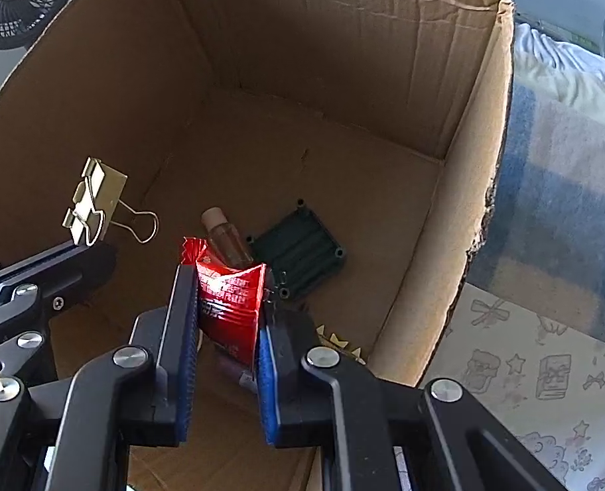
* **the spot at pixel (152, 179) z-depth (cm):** 39
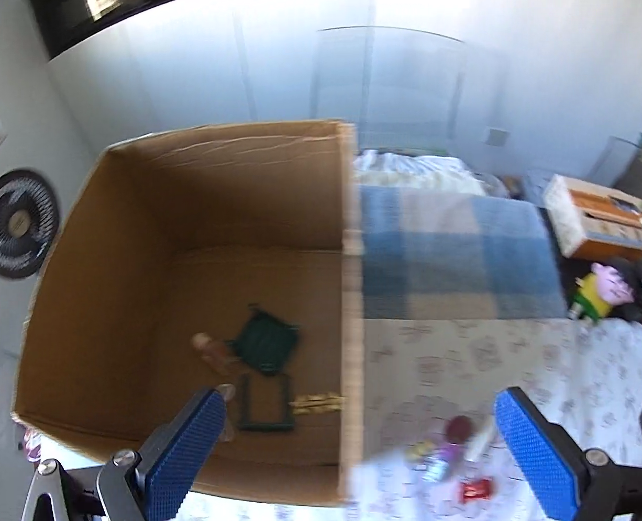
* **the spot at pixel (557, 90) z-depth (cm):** 88
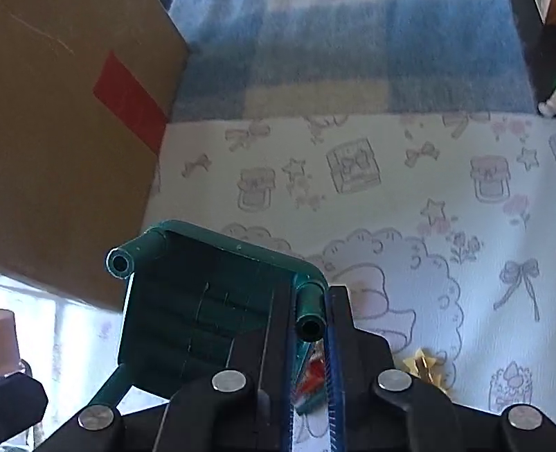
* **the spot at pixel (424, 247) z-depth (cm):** 30
